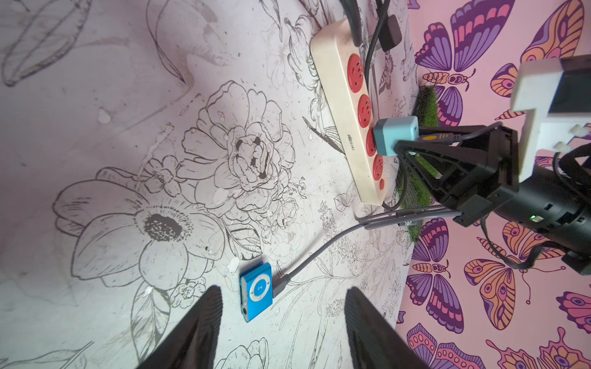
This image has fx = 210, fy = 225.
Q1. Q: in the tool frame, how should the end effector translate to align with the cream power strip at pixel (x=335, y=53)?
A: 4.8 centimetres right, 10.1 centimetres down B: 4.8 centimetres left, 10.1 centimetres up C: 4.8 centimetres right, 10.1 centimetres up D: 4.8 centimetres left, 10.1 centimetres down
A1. C

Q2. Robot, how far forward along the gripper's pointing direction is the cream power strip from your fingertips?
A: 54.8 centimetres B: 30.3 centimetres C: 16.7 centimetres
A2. C

